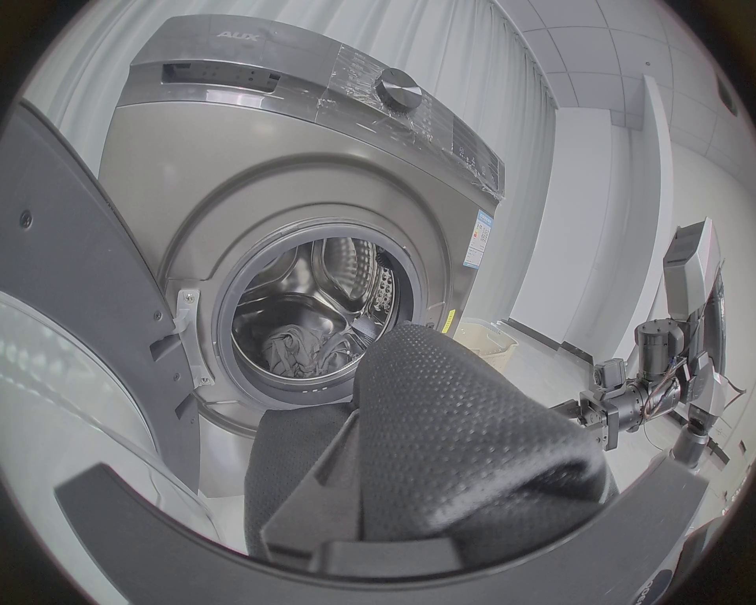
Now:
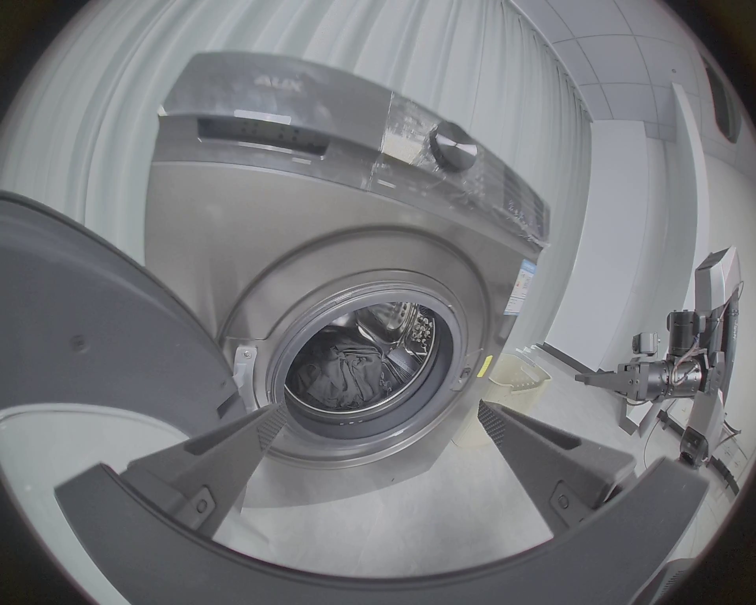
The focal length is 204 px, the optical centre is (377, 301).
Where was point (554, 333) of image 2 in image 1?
[518, 309]
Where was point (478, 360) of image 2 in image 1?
[441, 315]
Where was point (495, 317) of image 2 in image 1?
[454, 268]
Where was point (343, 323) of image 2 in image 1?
[302, 290]
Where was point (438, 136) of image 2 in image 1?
[384, 81]
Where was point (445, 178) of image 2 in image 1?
[390, 115]
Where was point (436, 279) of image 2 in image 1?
[388, 218]
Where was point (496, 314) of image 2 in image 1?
[455, 264]
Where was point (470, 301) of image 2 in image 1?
[426, 246]
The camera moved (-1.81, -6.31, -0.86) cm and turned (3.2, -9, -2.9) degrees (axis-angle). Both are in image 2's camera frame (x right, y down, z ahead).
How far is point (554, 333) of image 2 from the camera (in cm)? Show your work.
Same point in image 1: (518, 309)
Lens distortion: too large to triangulate
Estimated depth ≈ 184.0 cm
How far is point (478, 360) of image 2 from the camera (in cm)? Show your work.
Same point in image 1: (441, 315)
Lens distortion: too large to triangulate
Estimated depth ≈ 38.1 cm
